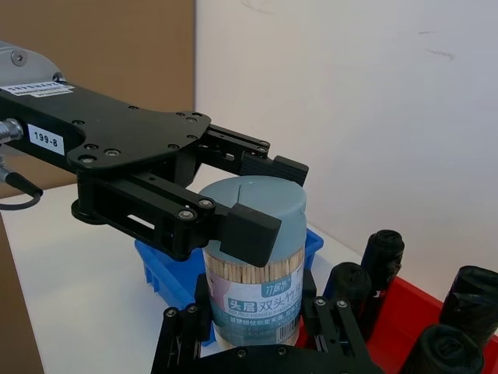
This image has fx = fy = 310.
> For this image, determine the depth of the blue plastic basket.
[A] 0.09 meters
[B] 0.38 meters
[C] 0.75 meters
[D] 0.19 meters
[B]
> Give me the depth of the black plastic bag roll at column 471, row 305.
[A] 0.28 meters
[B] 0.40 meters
[A]
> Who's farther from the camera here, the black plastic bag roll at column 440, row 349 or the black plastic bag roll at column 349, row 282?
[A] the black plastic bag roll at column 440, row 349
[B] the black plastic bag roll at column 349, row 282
[B]
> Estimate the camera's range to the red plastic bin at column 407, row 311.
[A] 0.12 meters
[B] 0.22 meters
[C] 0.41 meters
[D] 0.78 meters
[C]
